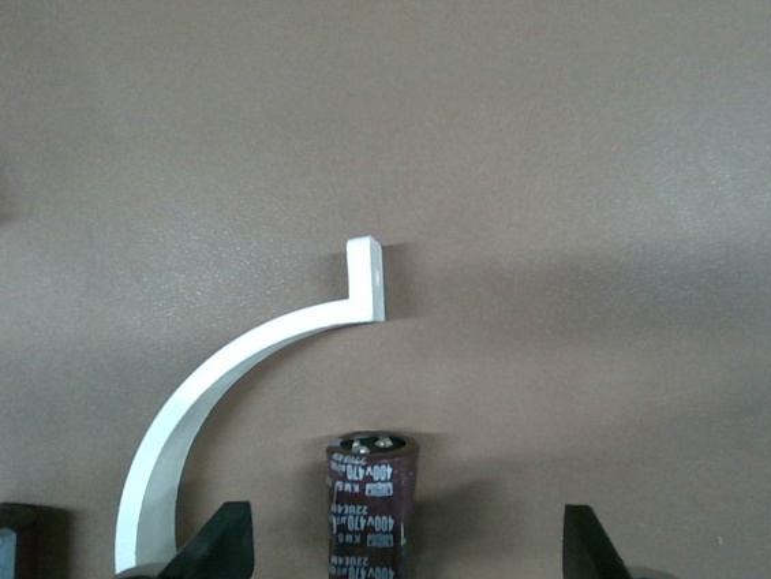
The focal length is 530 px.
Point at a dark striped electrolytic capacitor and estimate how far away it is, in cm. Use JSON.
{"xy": [371, 464], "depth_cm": 15.8}
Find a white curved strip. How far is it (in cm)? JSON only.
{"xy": [146, 511], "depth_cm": 16.5}
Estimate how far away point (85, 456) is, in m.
0.184
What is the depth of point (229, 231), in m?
0.178
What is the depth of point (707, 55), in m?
0.174
